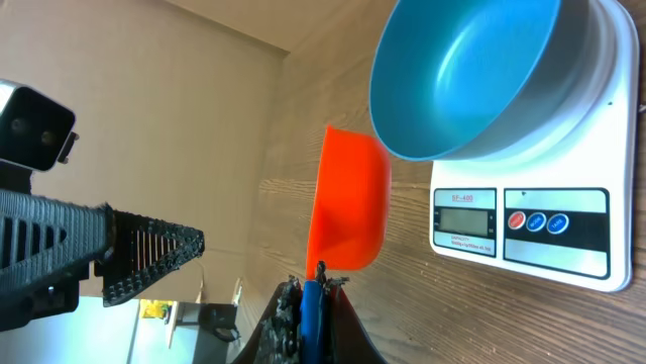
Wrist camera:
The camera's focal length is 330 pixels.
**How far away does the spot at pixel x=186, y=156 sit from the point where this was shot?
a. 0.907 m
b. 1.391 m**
a.

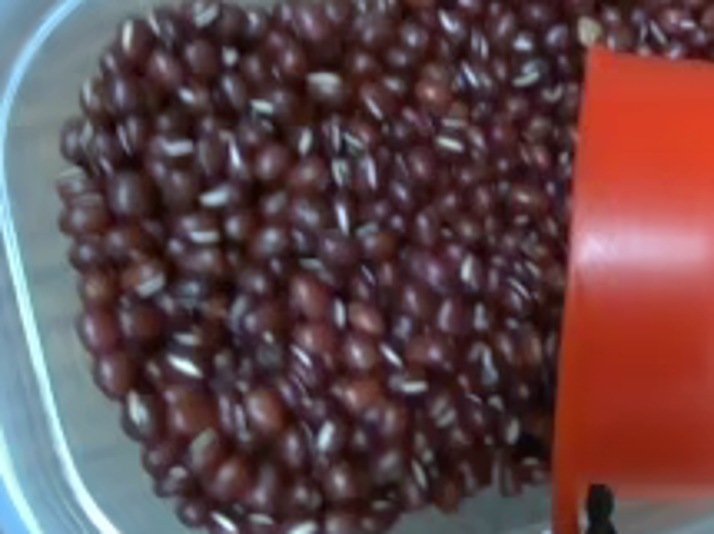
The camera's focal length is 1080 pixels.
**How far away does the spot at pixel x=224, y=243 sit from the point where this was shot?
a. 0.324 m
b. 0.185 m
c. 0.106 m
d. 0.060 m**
b.

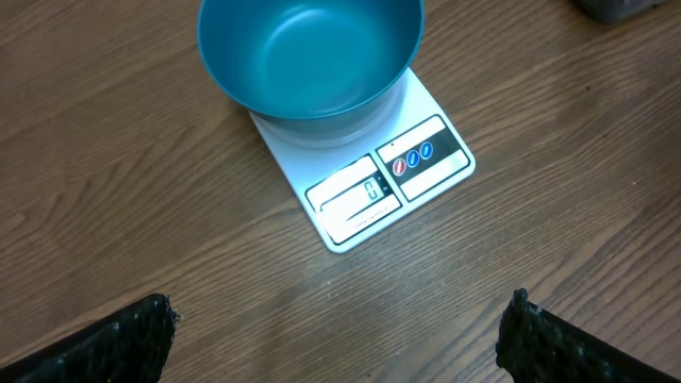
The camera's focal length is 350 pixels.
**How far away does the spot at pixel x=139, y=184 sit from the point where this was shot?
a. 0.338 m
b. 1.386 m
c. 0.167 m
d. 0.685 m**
a.

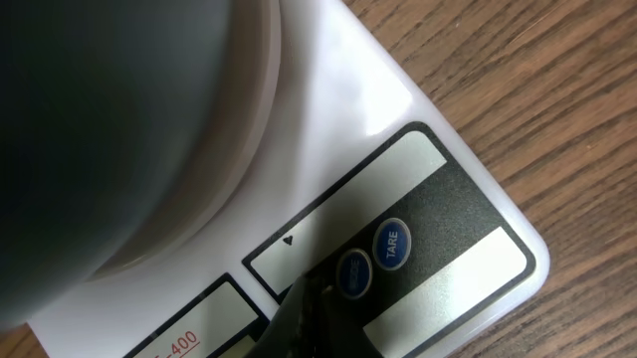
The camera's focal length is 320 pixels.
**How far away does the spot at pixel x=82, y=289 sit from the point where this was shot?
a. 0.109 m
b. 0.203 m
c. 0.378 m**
a.

